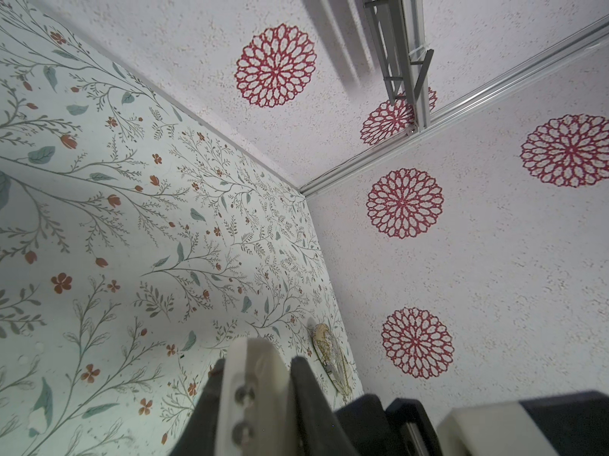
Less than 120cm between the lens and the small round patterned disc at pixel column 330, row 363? Yes.
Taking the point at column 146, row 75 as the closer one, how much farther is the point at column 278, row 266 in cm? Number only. 16.6
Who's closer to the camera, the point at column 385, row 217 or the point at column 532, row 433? point at column 532, row 433
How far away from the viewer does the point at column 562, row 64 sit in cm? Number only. 73.8
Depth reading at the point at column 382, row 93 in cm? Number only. 68.4
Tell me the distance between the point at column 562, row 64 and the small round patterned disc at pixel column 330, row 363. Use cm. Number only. 87.8
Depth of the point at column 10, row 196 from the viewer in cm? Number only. 18.4
